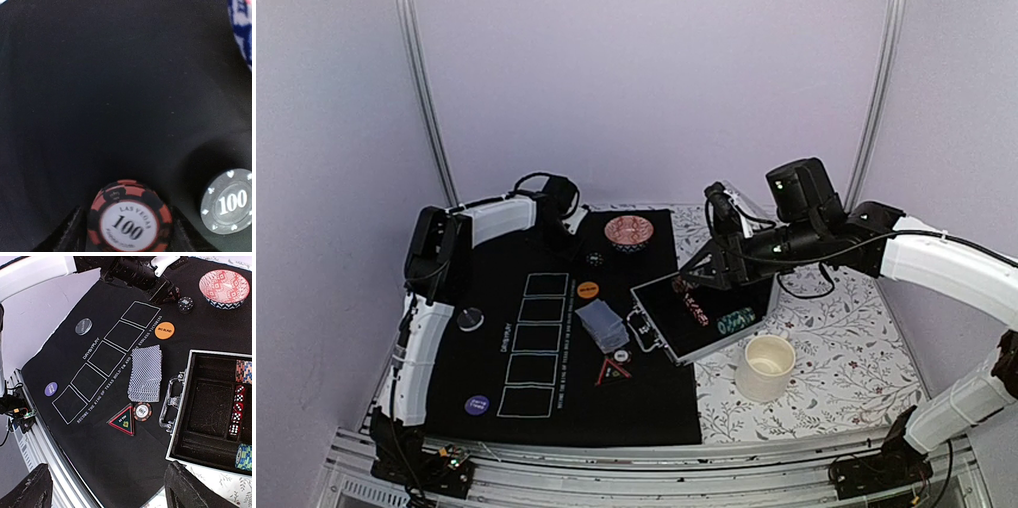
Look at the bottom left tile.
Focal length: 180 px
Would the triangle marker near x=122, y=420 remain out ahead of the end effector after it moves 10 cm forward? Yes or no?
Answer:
Yes.
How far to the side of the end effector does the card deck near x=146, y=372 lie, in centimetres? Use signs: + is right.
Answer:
8.0
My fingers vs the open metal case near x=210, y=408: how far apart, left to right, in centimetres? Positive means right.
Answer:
18.4
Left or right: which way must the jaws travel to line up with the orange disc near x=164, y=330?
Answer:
right
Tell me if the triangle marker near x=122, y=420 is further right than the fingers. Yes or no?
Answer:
Yes.
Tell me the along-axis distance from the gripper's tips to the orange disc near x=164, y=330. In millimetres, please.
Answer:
344
